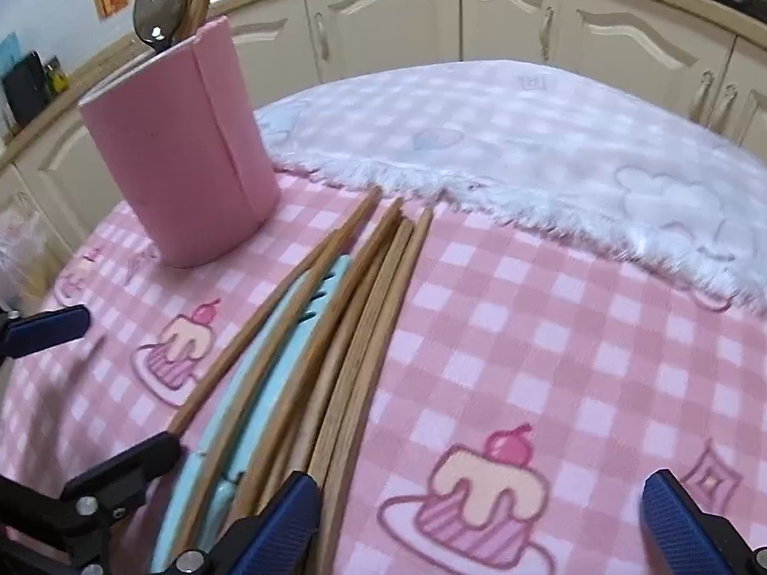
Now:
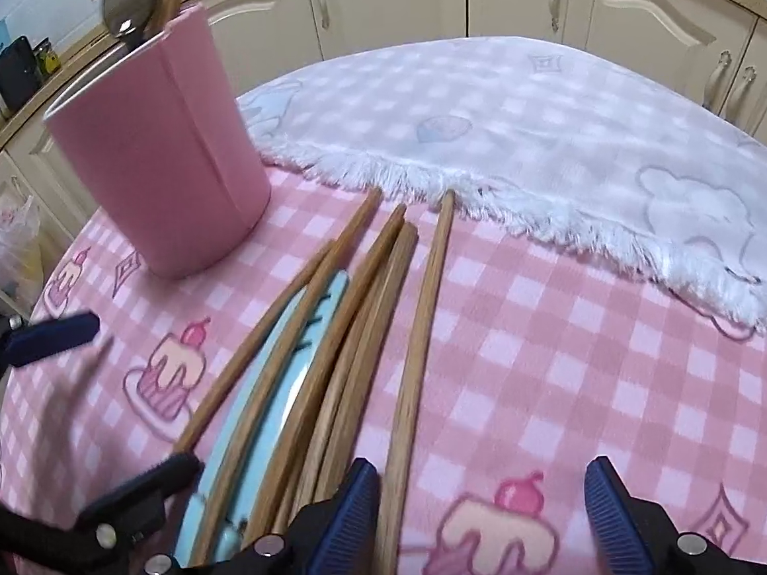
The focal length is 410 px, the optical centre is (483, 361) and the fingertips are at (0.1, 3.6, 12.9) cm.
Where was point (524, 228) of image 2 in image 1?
[511, 217]
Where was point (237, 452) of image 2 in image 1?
[238, 412]
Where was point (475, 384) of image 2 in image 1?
[465, 347]
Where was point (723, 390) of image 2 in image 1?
[703, 354]
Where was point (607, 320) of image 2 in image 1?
[588, 292]
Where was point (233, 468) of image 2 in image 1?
[233, 427]
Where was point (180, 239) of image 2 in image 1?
[196, 228]
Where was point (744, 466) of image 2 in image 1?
[730, 422]
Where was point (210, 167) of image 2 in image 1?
[229, 162]
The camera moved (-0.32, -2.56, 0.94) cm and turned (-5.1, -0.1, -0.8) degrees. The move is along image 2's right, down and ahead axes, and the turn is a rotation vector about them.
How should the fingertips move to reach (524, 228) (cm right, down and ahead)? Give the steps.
Same point in image 1: (511, 217)
Lens distortion: small
Without the rotation = (511, 217) rotated by (5.1, 0.1, 0.8) degrees = (515, 175)
Parallax in y = 175 − 228 = -53 px
Pixels from centre = 175 − 361 = -186 px
Depth = (focal length × move down − pixels from centre × move ahead) / parallax = (410 × (-2.56) − (-186) × 0.94) / (-53) = (-1049.6 − (-174.84)) / (-53) = -874.76 / (-53) = 16.5 cm
Right of the camera ≈ 1.7 cm
Down from the camera ≈ -5.6 cm
From the fingertips = (right, down, depth) − fingertips = (1.7, -5.6, 16.5) − (0.1, 3.6, 12.9) = (1.6, -9.2, 3.6) cm
Between the fingers? no
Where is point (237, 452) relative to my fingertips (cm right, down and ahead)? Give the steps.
Same point in image 1: (238, 412)
Lens distortion: too large to triangulate
Estimated depth ≈ 11.6 cm
Right of the camera ≈ -8.2 cm
Down from the camera ≈ 3.0 cm
From the fingertips = (right, down, depth) − fingertips = (-8.2, 3.0, 11.6) − (0.1, 3.6, 12.9) = (-8.3, -0.6, -1.3) cm
Between the fingers? no
